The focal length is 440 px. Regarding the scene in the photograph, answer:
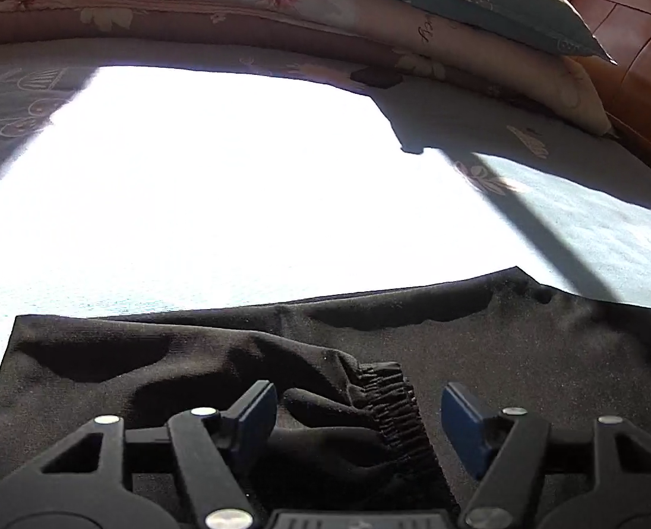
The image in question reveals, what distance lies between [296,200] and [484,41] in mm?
795

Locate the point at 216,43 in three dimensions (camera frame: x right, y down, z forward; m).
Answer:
(-0.234, -0.462, 0.829)

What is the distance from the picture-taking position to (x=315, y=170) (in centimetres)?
46.3

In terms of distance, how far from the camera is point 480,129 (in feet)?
2.38

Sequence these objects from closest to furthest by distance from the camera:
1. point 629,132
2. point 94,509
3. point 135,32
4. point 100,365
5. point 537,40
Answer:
point 94,509 < point 100,365 < point 135,32 < point 537,40 < point 629,132

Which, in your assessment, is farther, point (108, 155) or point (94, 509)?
point (108, 155)

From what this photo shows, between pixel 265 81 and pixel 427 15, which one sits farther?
pixel 427 15

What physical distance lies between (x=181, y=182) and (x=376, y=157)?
0.784 ft

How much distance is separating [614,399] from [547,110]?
93.6cm

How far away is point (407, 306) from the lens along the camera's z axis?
0.30 metres

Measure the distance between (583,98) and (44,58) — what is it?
4.138ft

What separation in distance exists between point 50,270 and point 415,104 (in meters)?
0.66

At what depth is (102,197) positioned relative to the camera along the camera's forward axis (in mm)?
353

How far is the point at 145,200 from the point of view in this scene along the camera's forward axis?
0.36 metres

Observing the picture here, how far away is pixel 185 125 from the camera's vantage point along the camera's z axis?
490 mm

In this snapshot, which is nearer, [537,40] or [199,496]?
[199,496]

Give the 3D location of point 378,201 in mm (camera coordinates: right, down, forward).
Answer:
(52, -63, 438)

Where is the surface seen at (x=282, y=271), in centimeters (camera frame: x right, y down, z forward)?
(-3.1, 0.5, 32.4)

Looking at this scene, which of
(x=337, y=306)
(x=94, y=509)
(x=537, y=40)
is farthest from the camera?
(x=537, y=40)

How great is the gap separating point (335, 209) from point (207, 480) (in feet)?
1.15

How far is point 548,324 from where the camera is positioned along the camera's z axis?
1.060 feet

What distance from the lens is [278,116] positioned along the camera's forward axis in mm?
561

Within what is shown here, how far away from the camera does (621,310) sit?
354mm
